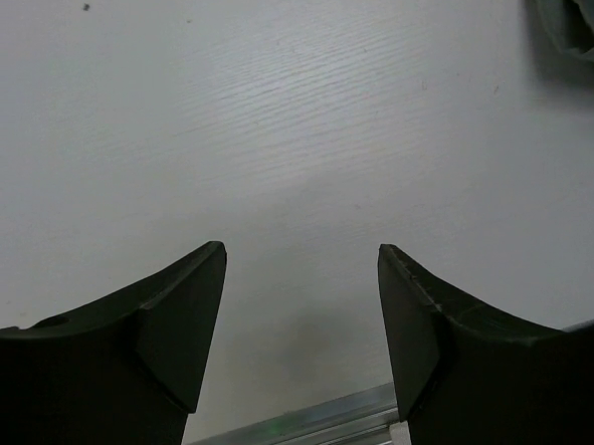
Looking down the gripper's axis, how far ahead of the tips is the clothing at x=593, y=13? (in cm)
18.2 cm.

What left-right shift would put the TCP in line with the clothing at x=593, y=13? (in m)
0.188 m right.

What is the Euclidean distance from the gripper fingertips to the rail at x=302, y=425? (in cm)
19.9 cm.

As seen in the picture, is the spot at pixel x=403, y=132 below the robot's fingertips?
No.

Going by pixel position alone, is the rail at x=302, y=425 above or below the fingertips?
Below.

